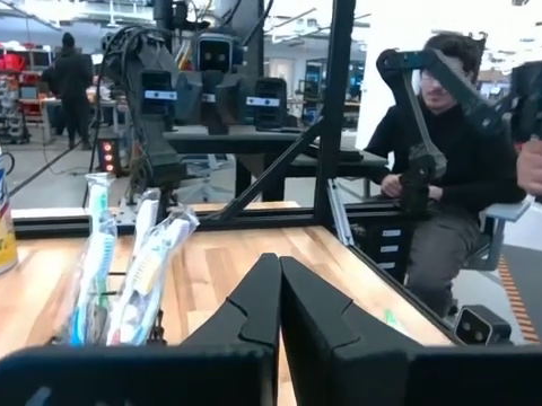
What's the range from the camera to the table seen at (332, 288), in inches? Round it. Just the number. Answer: 3
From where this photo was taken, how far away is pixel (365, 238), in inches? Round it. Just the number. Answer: 38
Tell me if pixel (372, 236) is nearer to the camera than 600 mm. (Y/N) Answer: N
